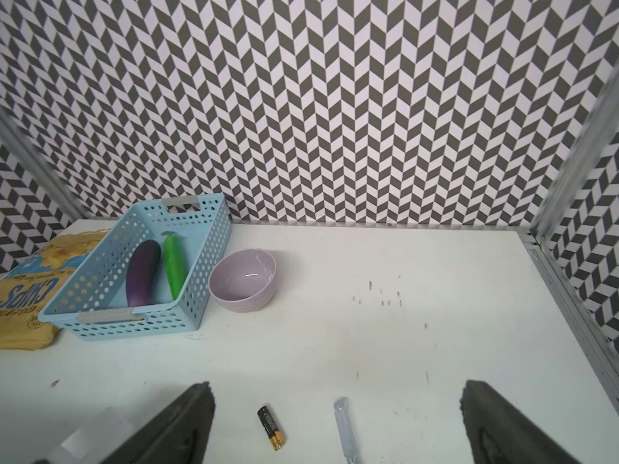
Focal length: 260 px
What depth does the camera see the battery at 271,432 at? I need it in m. 0.316 m
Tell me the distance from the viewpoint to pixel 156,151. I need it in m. 0.585 m
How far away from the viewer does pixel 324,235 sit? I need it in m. 0.588 m
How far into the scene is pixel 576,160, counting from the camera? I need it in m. 0.445 m
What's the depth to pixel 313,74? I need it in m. 0.450 m
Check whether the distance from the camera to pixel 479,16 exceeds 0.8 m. no
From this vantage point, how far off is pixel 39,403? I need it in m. 0.370 m
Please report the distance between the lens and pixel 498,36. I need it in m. 0.387 m
